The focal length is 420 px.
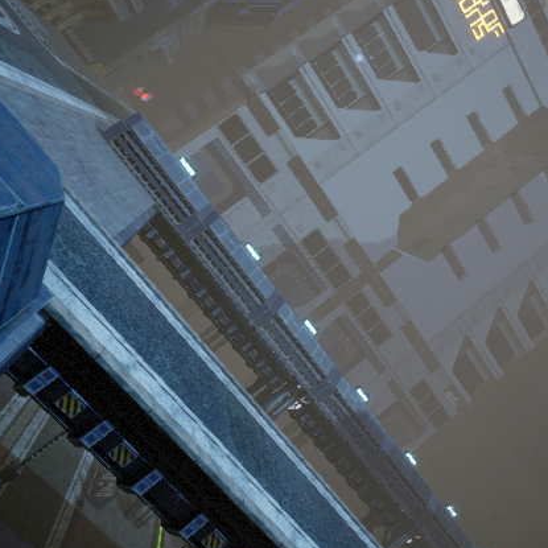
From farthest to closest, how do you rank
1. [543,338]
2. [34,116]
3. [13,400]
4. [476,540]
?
[543,338]
[476,540]
[13,400]
[34,116]

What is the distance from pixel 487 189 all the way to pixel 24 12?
188 ft

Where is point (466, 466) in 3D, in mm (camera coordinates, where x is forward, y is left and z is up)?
(60819, -27518, -26947)

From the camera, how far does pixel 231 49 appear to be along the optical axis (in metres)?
55.8

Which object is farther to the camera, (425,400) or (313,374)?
(425,400)

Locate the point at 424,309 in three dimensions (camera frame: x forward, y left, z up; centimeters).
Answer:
(5432, -1981, -450)

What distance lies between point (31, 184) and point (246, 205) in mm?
44632

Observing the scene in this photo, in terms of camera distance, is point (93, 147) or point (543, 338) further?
point (543, 338)

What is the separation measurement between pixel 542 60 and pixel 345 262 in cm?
3634

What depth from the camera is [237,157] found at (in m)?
45.8

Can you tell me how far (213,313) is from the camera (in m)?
23.6

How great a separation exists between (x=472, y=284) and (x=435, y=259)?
6808 mm

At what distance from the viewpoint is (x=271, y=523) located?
28.6ft

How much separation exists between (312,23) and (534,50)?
2987 cm

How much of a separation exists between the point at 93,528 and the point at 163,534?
21.7 ft

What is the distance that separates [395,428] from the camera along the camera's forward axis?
58.3 metres

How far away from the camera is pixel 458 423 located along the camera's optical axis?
67193 mm

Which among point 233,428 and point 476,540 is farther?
point 476,540

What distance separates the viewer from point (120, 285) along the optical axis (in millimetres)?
9866

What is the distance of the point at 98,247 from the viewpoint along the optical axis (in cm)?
1018

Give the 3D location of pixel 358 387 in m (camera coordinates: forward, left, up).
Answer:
(27.58, -5.53, -7.11)

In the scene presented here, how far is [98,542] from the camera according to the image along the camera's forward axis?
23.4 meters

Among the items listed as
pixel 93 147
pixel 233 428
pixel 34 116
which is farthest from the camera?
pixel 93 147
